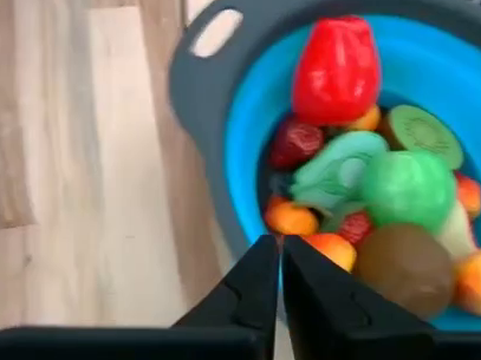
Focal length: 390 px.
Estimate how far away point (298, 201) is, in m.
0.220
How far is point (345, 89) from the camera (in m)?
0.198
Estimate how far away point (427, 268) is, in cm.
17.5
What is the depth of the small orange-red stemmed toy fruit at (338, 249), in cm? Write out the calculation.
True span ≈ 2.2 cm
Edges: (317, 233), (354, 262)
Span in the image = √((354 - 317)² + (262 - 233)²) = 47 px
Depth = focal length · true span / span in the image = 390 · 2.2 / 47 = 18.3 cm
